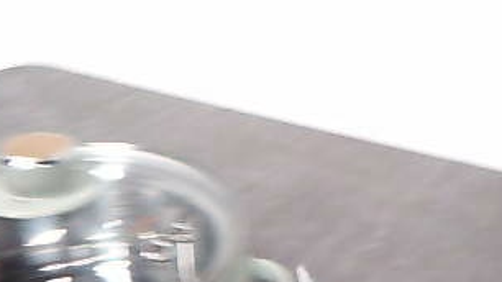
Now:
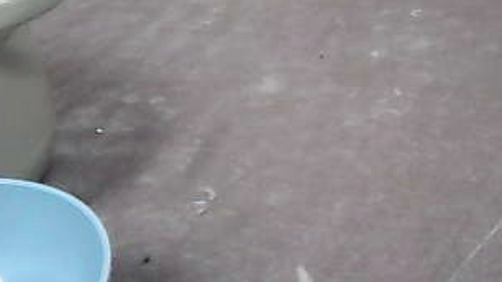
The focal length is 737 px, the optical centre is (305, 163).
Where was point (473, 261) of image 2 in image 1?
out of view
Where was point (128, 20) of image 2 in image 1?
[307, 229]
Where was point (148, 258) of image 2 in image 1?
out of view
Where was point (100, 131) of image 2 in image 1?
out of view
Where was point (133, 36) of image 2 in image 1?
[309, 250]
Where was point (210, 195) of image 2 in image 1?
out of view
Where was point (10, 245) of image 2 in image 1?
out of view
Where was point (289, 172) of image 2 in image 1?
out of view
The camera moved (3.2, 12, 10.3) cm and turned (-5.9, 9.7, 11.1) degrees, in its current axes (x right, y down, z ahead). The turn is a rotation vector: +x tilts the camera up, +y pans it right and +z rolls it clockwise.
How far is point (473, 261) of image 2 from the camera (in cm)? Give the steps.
Match in image 1: out of view, so can't triangulate
Depth ≈ 33.5 cm
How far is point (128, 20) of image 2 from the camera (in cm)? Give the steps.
Match in image 1: (307, 229)
Lens distortion: small
With the camera's turn undone = (307, 229) rotated by (5.9, -9.7, -11.1) degrees = (187, 164)
Disparity in y = 164 - 20 = 144 px
Pixels from centre = 164 - 163 = 1 px
Depth = (focal length * move down - pixels from centre * move ahead) / disparity = (737 * 12 - 1 * 10.3) / 144 = (8844 - 10.3) / 144 = 8833.7 / 144 = 61.3 cm
